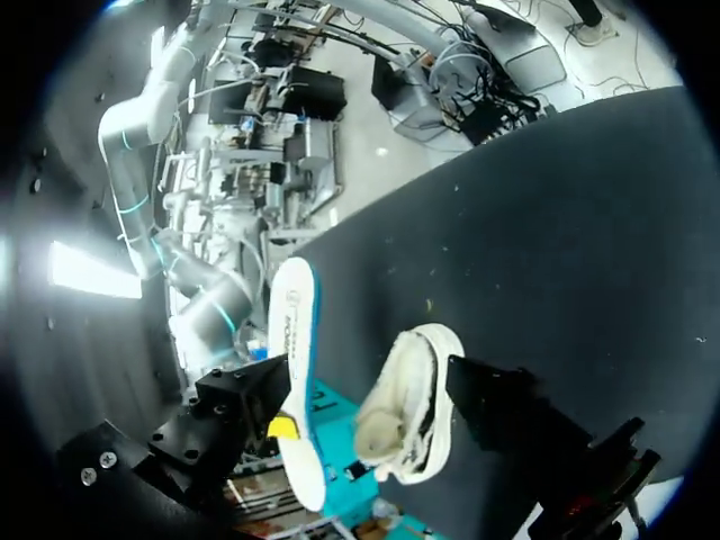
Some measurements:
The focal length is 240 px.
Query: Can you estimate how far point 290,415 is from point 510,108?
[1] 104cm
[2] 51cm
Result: [1]
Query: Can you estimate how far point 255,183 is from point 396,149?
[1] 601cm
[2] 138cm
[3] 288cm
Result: [3]
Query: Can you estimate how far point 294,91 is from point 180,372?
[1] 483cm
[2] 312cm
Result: [1]
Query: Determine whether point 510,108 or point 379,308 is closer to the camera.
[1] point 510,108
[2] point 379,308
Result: [2]
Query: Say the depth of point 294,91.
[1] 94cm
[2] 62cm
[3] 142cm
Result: [3]
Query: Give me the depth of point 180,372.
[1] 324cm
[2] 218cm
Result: [1]
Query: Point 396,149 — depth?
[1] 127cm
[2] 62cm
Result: [1]
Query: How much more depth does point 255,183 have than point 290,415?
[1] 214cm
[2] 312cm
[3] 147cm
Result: [2]
